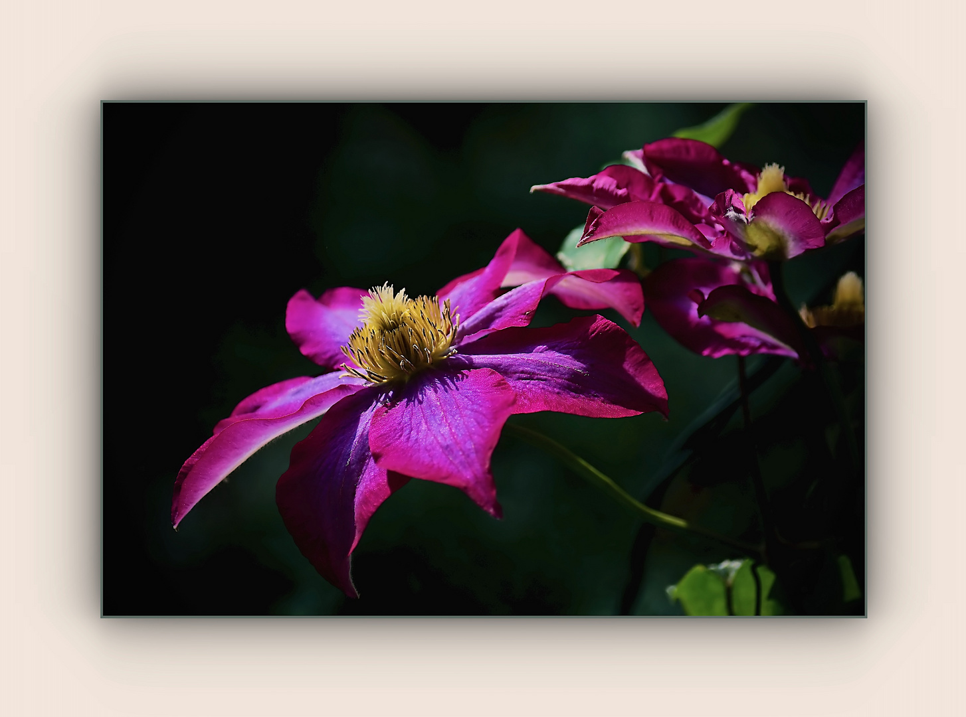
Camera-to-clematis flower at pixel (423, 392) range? 370 millimeters
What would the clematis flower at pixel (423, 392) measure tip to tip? 147 millimeters
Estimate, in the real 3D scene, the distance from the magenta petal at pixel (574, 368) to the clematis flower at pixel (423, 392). 45 millimeters
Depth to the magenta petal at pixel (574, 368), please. 361 millimeters
